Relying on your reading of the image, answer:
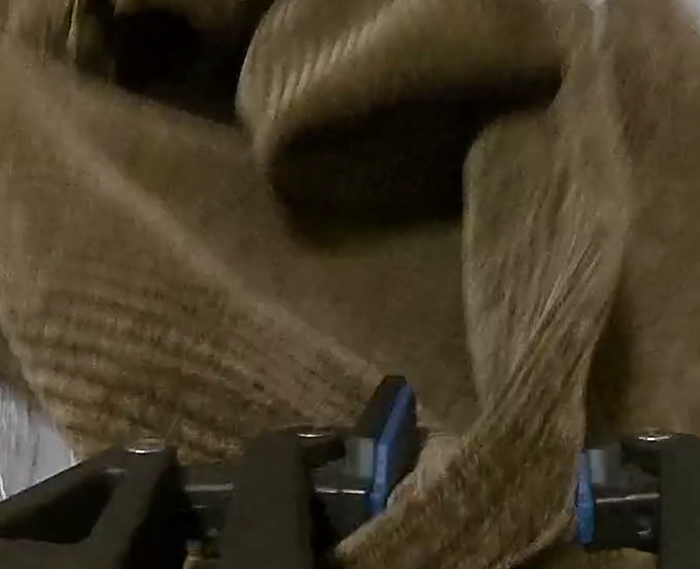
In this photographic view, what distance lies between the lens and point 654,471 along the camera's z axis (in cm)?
8.8

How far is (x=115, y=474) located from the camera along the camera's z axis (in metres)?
0.090

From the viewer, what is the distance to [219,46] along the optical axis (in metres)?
0.322

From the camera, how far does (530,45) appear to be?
227mm

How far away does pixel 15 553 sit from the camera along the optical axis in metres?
0.069

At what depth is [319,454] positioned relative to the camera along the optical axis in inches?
3.91

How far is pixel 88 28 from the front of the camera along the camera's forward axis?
0.313 m
